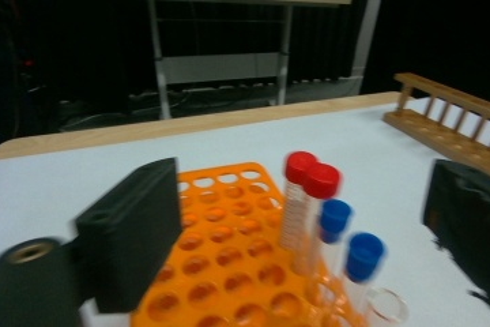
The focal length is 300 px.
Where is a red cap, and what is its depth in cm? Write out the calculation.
Pixel: (324, 176)
Edge pixels: (307, 178), (337, 184)
Size in the image = √((337 - 307)² + (184 - 178)²) = 31 px
Real size ≈ 1.6 cm
Depth = focal length × real size / size in the image = 300 × 1.6 / 31 = 15.5 cm
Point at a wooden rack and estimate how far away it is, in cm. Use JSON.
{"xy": [462, 146], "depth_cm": 44.3}
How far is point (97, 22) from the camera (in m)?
1.38
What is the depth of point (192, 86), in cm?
217.7
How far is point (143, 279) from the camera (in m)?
0.07
